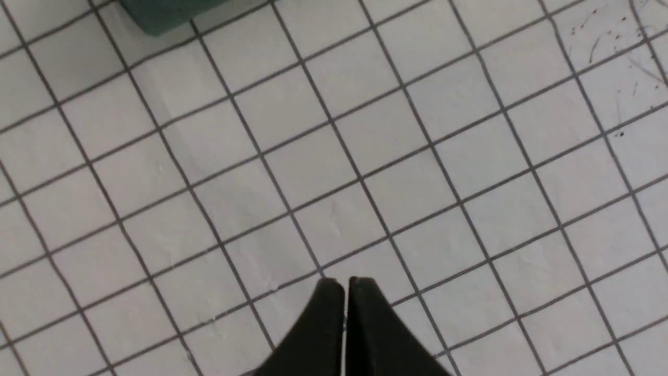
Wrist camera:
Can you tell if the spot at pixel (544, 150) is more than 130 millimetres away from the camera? yes
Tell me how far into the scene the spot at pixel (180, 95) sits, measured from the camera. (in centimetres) Close to 28.7 centimetres.
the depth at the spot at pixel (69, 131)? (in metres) Estimated at 0.286 metres.
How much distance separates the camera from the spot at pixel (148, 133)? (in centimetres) 28.8 centimetres or so.
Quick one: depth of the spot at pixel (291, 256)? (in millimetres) 290 millimetres from the camera.
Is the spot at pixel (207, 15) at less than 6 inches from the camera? no
